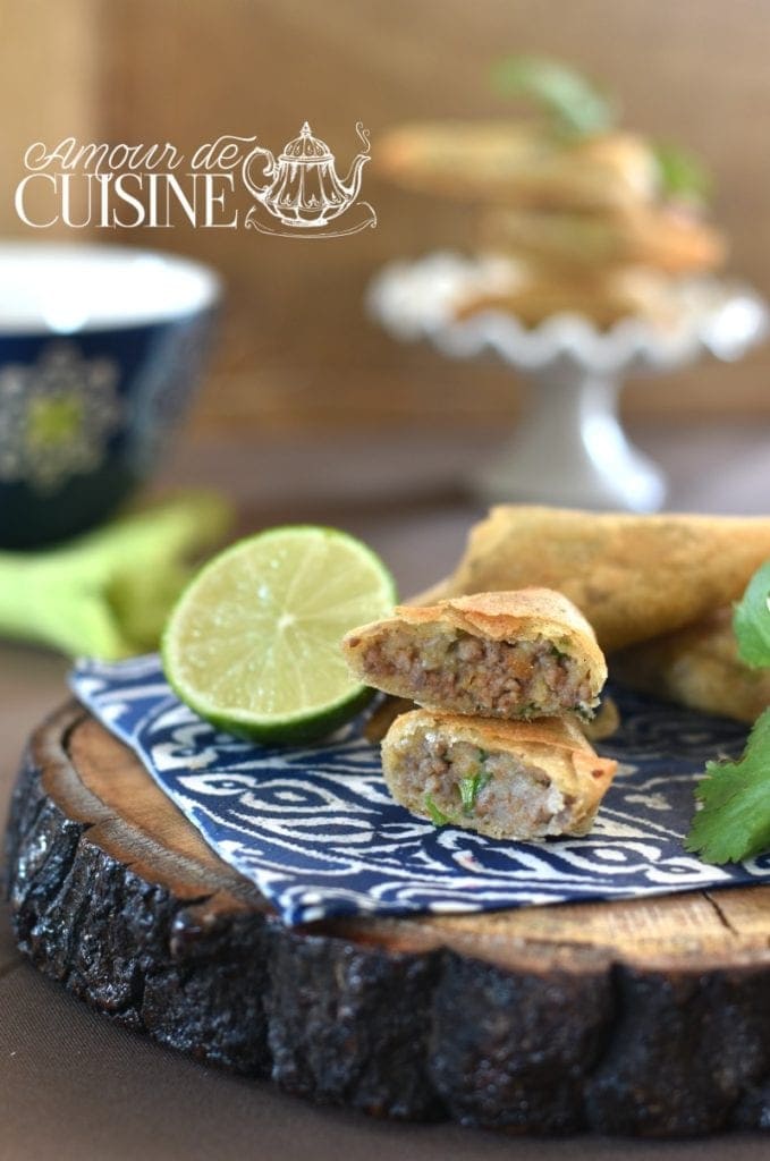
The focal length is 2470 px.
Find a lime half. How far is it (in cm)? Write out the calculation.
Location: (277, 632)
Opposite edges: (202, 715), (357, 541)
Apparent span = sqrt((357 - 202)^2 + (715 - 541)^2) = 233 px
Actual span: about 4.9 cm
Depth = focal length * actual span / apparent span = 2470 * 4.9 / 233 = 51.9 cm
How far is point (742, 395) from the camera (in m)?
0.884
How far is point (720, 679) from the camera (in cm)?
52.8
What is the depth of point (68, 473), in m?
0.677
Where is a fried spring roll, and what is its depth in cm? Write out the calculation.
Location: (484, 657)
Opposite edges: (343, 649), (603, 661)
Apparent span = sqrt((603 - 343)^2 + (661 - 649)^2) = 260 px
Actual span: about 5.1 cm
Depth = focal length * actual span / apparent span = 2470 * 5.1 / 260 = 48.5 cm
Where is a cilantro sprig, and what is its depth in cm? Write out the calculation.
Location: (558, 94)
Opposite edges: (497, 62), (616, 124)
Apparent span = sqrt((616 - 497)^2 + (124 - 62)^2) = 134 px
Actual span: about 4.0 cm
Depth = focal length * actual span / apparent span = 2470 * 4.0 / 134 = 73.7 cm
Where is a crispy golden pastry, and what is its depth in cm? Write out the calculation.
Location: (519, 164)
Opposite edges: (378, 153), (659, 175)
Apparent span = sqrt((659 - 378)^2 + (175 - 153)^2) = 282 px
Actual span: about 8.4 cm
Depth = focal length * actual span / apparent span = 2470 * 8.4 / 282 = 73.6 cm
